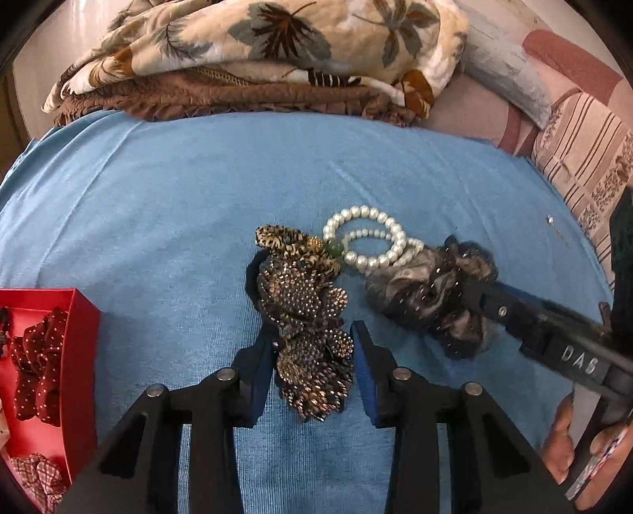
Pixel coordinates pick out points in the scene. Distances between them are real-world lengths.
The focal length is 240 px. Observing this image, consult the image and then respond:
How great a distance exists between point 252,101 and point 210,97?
0.069m

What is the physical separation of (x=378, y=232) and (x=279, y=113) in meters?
0.260

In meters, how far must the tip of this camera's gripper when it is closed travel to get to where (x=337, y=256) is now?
0.065

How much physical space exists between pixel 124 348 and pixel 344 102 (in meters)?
0.426

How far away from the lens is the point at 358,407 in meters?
0.126

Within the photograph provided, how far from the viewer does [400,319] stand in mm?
151

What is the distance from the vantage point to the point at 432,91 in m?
0.310

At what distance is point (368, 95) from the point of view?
0.323 metres

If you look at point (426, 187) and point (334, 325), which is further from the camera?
point (426, 187)

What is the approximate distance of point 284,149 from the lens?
257 mm

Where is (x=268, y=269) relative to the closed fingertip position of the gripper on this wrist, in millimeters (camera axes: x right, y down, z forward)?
(-26, -32, 5)

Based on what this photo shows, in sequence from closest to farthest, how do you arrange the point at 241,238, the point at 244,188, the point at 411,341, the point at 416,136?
the point at 411,341, the point at 241,238, the point at 244,188, the point at 416,136

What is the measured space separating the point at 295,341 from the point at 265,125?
0.972ft

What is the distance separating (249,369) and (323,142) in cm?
27.6

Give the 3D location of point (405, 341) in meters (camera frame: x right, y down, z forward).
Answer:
(0.063, 0.053, 0.155)

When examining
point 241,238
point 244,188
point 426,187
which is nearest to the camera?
point 241,238

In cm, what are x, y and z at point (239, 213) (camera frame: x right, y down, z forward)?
(-6.3, -4.3, 19.4)

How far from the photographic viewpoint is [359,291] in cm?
17.1

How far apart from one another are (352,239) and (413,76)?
359 mm

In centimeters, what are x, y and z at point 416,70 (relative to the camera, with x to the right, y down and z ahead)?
(17.8, -33.9, 29.3)

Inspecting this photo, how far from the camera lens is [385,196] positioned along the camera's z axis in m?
0.233

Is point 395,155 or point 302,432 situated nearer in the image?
point 302,432

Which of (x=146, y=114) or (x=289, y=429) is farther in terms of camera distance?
(x=146, y=114)

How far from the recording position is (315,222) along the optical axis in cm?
19.9

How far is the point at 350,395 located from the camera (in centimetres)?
13.0

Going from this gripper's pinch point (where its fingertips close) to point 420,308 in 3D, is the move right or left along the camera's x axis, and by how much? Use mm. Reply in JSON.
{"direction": "right", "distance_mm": 66}

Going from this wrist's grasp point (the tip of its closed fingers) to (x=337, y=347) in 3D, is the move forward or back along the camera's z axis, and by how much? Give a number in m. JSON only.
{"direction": "back", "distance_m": 0.023}
